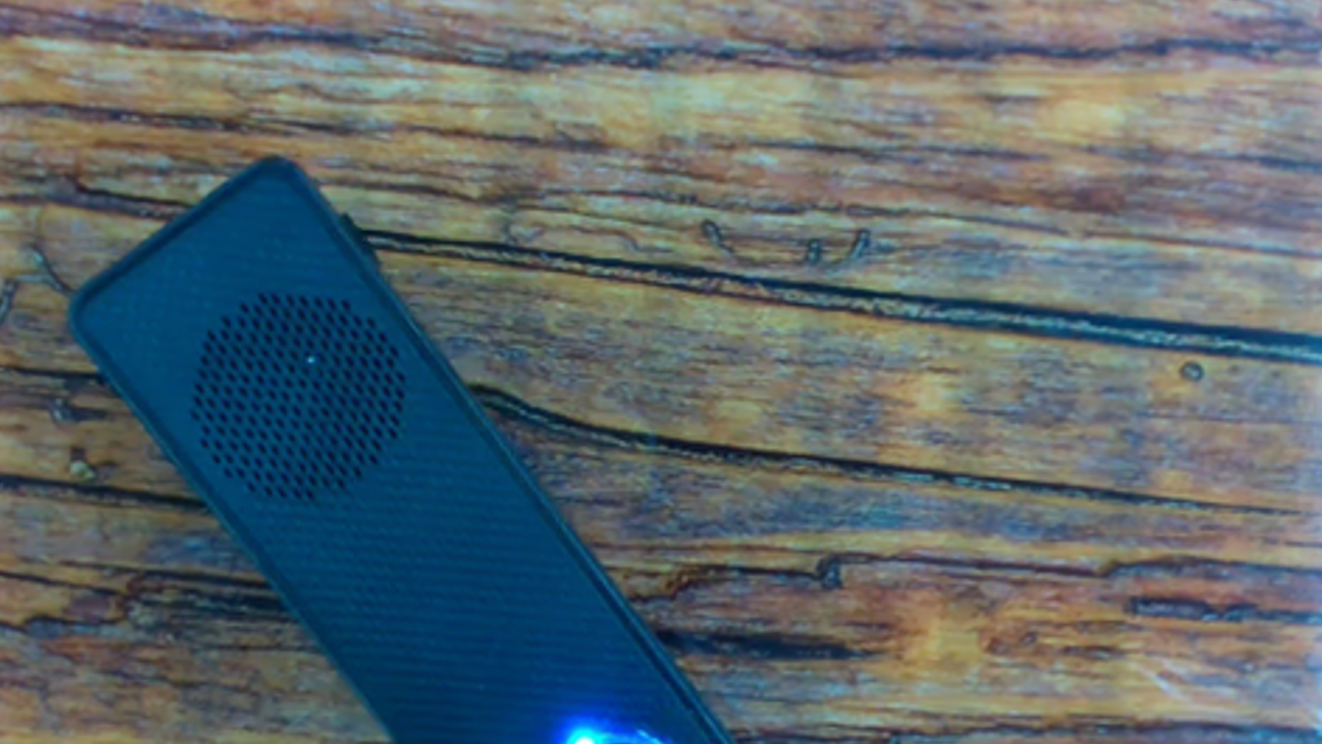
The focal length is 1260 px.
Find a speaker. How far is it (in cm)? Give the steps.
Pixel: (248, 329)
Endpoints: (300, 616), (515, 455)
Size in pixels = √((515 − 300)² + (616 − 455)²) = 269 px
Physical size ≈ 5.8 cm
Depth = focal length × physical size / size in pixels = 1260 × 5.8 / 269 = 27.2 cm
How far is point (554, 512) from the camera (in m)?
0.278
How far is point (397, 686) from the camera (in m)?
0.277
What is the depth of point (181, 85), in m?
0.319
